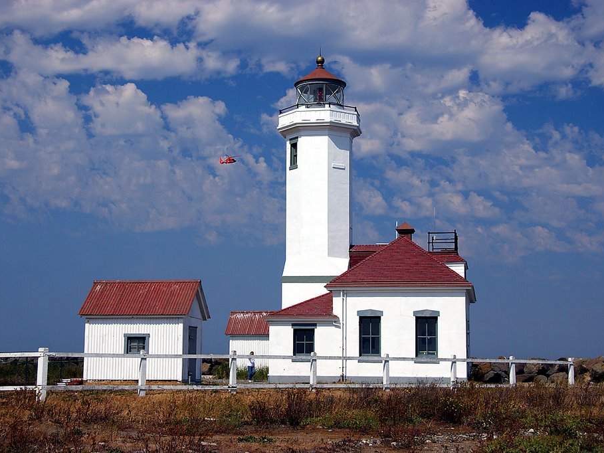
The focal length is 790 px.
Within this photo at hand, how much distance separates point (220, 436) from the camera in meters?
12.1

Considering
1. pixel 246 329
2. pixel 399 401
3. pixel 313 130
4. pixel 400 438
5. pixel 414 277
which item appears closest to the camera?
pixel 400 438

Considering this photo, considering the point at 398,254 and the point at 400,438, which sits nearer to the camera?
the point at 400,438

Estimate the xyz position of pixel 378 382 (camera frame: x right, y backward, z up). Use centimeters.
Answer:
(235, -2423, -481)

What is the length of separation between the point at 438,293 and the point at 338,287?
10.4 feet

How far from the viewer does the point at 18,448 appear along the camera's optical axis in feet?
33.2

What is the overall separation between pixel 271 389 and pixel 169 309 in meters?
8.23

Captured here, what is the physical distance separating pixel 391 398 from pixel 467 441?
111 inches

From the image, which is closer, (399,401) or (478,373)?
(399,401)

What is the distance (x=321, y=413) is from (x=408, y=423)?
160cm

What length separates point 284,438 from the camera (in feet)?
39.6

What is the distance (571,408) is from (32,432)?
9.35 m

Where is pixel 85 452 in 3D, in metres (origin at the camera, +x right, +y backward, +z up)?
(-2.76, -10.01, -2.88)

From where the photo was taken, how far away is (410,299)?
25.0 metres

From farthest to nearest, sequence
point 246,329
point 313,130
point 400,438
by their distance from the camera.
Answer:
point 246,329
point 313,130
point 400,438

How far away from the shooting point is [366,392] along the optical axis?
16.3 metres

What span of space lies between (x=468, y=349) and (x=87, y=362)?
12.8 m

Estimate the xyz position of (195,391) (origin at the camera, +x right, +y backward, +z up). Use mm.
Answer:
(-2476, -18209, -3821)

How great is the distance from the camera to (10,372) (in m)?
25.7

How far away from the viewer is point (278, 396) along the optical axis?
16.7 metres

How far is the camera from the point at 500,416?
13145mm

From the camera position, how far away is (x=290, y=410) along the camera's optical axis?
13335 mm

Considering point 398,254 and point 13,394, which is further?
point 398,254
